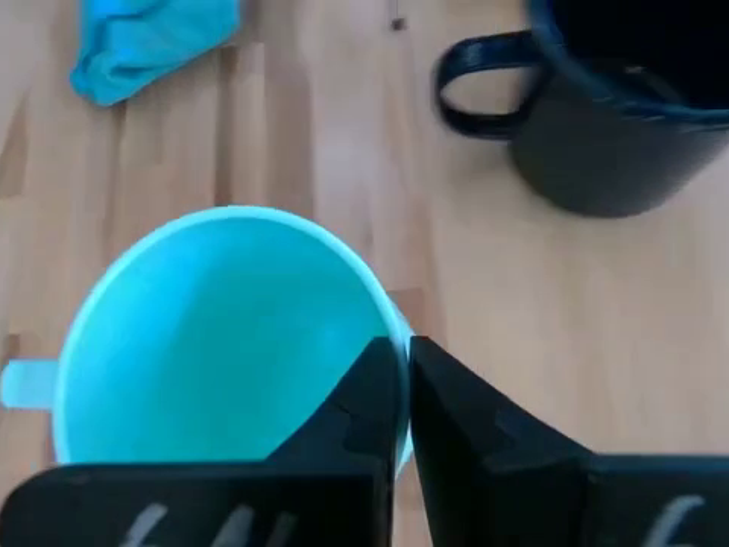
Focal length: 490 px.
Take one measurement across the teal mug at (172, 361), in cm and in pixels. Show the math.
Actual size ≈ 7.3 cm
Edges: (52, 423), (365, 265)
Size in pixels = √((365 - 52)² + (423 - 265)²) = 351 px
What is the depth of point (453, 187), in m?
0.239
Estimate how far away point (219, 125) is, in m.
0.438
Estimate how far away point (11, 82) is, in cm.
47.9
